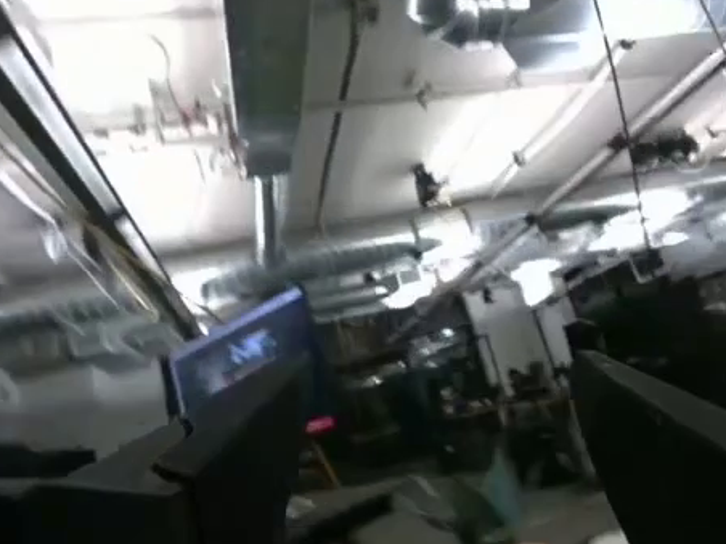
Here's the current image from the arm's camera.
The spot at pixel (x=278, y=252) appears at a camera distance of 4.53 m.
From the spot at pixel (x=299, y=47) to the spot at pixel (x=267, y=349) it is 1.43 m.
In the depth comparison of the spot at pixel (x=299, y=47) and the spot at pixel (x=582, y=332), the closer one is the spot at pixel (x=299, y=47).
